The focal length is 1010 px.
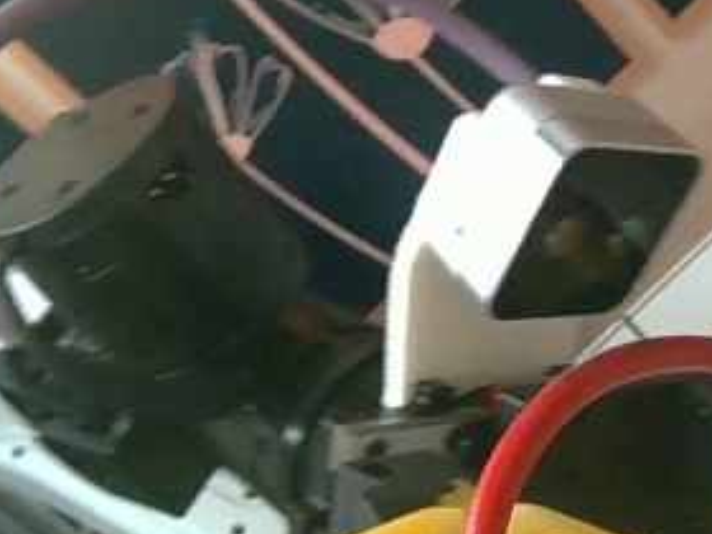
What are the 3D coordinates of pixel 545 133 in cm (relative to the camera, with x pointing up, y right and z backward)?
(2.5, 3.5, -18.1)

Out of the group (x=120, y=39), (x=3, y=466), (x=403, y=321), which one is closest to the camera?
(x=403, y=321)

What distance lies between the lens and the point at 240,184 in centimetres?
25.3

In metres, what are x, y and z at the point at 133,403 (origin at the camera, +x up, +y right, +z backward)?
(-0.039, -0.063, -0.301)

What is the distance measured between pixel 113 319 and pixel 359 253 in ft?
1.73

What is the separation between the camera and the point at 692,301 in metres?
0.66

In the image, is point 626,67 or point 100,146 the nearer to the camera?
point 100,146

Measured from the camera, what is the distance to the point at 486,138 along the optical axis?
194 millimetres

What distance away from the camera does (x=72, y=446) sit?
0.33 metres

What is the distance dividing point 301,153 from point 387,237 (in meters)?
0.09

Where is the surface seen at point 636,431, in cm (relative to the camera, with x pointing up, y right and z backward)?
(-3.7, 6.4, -22.7)

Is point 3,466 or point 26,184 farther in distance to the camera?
point 3,466

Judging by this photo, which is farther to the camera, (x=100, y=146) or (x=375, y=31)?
(x=375, y=31)

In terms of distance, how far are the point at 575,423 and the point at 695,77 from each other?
59.6 cm

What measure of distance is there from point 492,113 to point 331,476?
0.08 meters

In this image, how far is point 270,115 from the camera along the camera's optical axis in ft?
2.39

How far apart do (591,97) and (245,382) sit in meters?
0.12

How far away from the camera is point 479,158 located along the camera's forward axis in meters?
0.20

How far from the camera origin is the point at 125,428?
1.028ft

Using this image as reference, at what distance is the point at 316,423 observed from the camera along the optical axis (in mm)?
244

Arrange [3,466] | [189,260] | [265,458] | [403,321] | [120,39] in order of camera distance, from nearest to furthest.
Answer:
[403,321], [189,260], [265,458], [3,466], [120,39]

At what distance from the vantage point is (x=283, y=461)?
9.92 inches

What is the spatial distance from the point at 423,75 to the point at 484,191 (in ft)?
1.80
